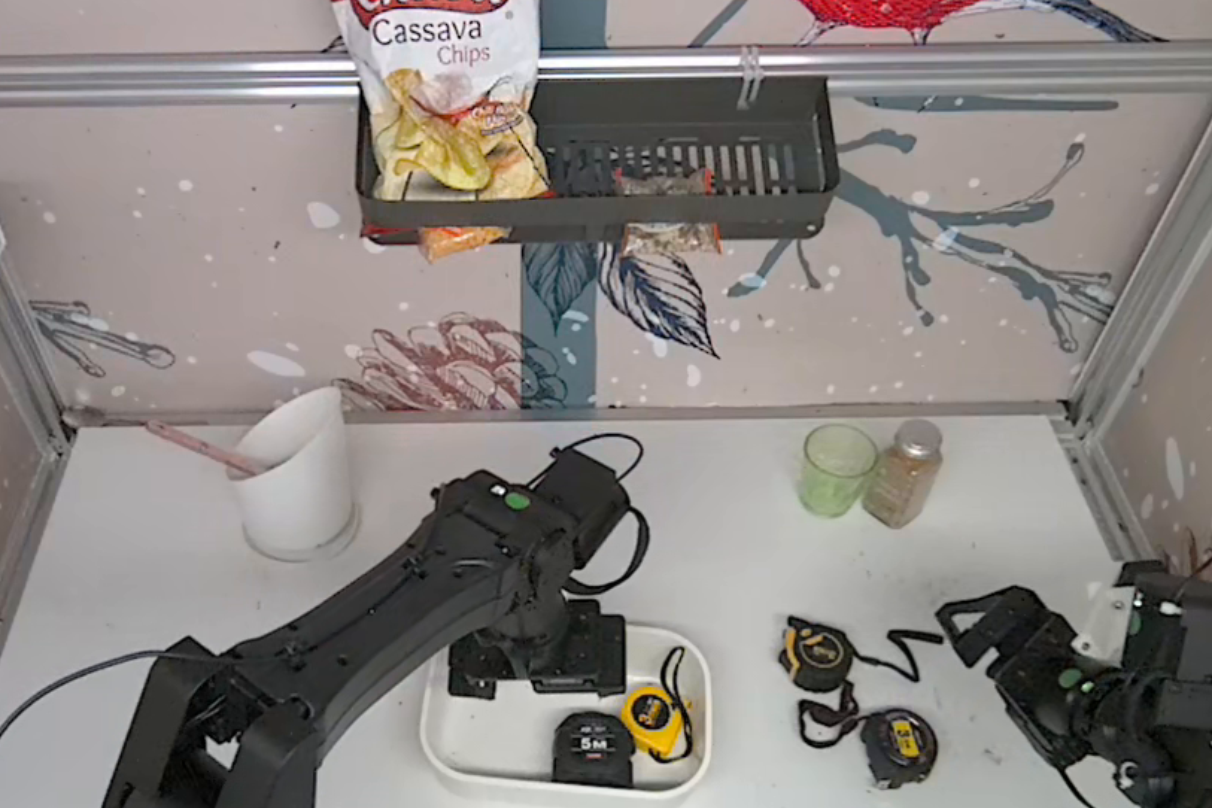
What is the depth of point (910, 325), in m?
1.223
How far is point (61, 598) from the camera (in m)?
1.092
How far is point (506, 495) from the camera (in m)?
0.673
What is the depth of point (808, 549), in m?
1.130
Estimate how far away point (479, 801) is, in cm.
93.0
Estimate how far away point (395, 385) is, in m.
1.257
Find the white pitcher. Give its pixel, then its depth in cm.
(301, 506), 104.4 cm
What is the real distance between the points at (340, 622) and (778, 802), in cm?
52.7
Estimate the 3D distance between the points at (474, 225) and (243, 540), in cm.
41.2
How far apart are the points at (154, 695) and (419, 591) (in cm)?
14.8
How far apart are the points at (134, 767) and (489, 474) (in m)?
0.278
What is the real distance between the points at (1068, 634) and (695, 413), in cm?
57.5
